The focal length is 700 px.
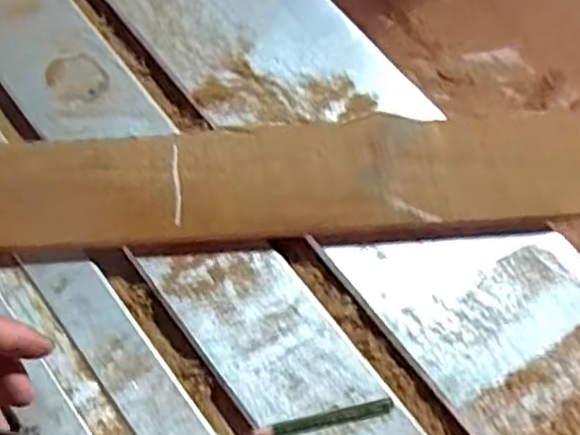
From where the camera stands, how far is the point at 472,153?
52.1 cm

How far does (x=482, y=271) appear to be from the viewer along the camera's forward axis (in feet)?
1.67

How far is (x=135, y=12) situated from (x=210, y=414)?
1.019 feet

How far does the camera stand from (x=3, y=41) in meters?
0.54

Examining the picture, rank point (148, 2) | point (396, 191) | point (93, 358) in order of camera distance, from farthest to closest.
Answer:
point (148, 2) > point (396, 191) > point (93, 358)

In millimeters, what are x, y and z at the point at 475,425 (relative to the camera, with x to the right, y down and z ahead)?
(116, 133, 471)

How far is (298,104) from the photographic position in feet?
1.77

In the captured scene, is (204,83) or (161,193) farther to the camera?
(204,83)

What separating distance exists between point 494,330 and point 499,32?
51.27 inches

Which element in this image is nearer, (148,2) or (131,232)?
(131,232)

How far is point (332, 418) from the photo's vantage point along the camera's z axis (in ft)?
1.49

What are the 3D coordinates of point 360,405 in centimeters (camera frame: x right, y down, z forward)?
(4.4, 12.1, 46.1)

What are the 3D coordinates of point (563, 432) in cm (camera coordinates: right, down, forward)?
(16.9, 13.6, 47.3)

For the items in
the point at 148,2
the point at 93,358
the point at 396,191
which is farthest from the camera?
the point at 148,2

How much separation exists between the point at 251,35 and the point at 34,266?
0.25 m

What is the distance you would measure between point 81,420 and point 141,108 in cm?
23.0

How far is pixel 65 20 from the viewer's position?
544 mm

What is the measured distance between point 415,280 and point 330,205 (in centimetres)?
7.7

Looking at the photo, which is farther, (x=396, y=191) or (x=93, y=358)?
(x=396, y=191)

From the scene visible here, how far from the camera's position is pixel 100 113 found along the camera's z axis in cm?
51.1

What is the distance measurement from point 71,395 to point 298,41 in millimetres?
315

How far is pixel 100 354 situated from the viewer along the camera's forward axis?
0.45m

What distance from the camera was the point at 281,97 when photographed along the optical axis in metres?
0.54
